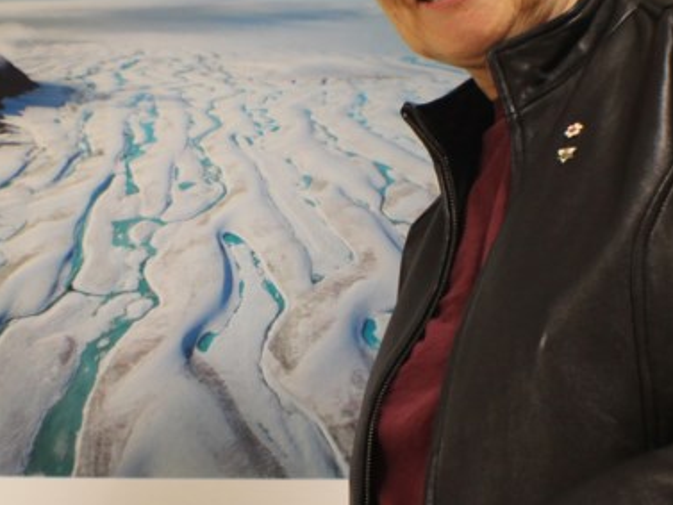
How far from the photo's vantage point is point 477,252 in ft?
2.31

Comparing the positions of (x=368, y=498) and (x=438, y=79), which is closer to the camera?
(x=368, y=498)

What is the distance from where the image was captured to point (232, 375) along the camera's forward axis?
1.16m

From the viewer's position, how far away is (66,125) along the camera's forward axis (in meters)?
1.32

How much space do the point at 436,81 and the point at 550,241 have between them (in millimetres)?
807

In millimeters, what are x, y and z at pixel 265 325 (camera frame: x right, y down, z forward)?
(-99, 101, 1184)

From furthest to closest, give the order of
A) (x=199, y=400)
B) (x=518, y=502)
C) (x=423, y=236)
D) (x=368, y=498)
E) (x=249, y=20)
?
(x=249, y=20) → (x=199, y=400) → (x=423, y=236) → (x=368, y=498) → (x=518, y=502)

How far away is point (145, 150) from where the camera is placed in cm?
130

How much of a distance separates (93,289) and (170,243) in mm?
126

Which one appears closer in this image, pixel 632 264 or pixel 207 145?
pixel 632 264

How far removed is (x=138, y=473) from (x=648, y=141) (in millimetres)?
809

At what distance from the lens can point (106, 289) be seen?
3.98 ft

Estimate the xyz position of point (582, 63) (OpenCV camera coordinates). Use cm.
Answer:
(18, -14, 64)

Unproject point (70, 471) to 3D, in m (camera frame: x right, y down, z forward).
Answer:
(-0.35, 0.29, 1.12)

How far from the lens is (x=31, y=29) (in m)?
1.38

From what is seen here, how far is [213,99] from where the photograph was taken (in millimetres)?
1331

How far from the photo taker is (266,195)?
49.9 inches

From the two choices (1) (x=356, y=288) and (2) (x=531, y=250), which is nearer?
(2) (x=531, y=250)

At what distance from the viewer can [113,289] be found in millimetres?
1213

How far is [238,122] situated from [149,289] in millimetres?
294

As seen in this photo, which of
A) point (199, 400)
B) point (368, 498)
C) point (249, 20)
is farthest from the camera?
point (249, 20)

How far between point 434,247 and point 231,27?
68 centimetres

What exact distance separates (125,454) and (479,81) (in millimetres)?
662
